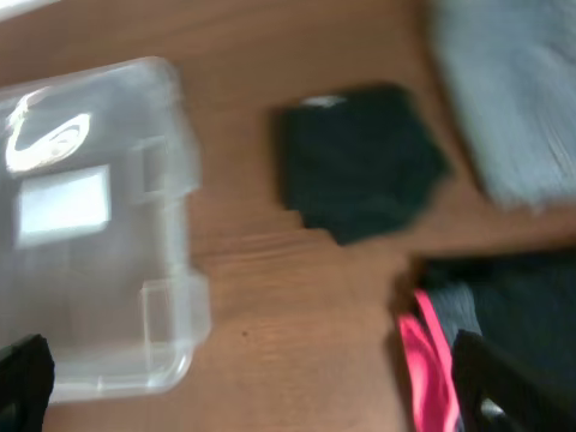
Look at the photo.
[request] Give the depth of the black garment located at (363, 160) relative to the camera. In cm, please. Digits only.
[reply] 39.4
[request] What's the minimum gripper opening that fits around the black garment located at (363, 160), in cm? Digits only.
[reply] 15.8
